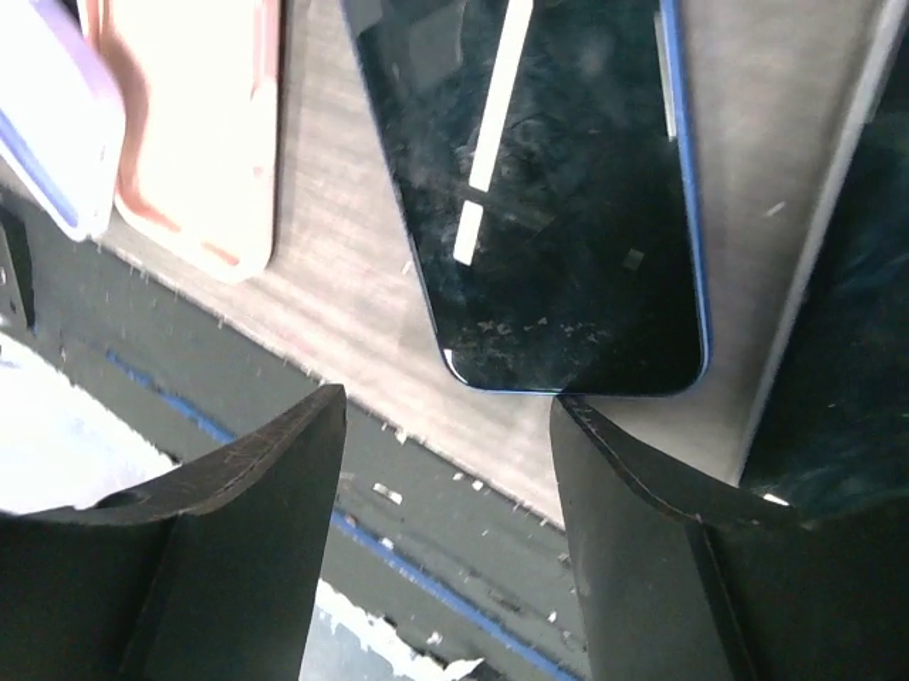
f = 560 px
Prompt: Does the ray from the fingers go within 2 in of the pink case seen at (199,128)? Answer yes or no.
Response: no

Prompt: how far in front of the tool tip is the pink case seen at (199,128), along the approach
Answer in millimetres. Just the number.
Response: 87

